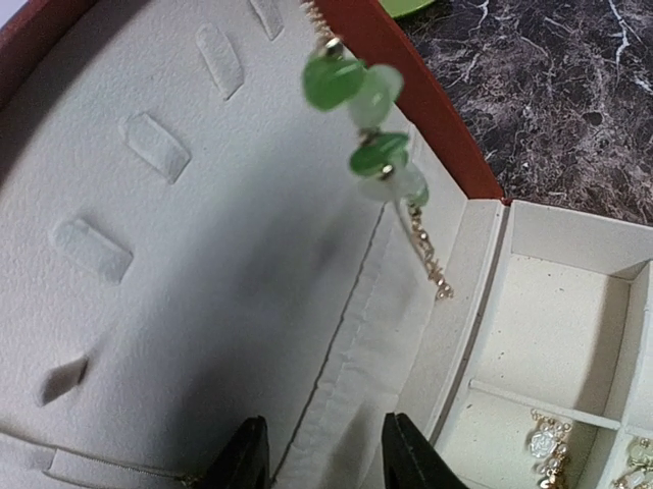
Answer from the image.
Operator: For alignment with the green bead @ 332,78, how should the TCP move sideways and vertically in the tool frame?
Robot: About 1 mm right and 93 mm up.
Operator: Would a 90 mm advance of the TCP along its approach vector fall short of the green bead @ 332,78? True or false?
Robot: False
Operator: Are my fingertips within 71 mm of the earring @ 547,443? True or false?
Robot: False
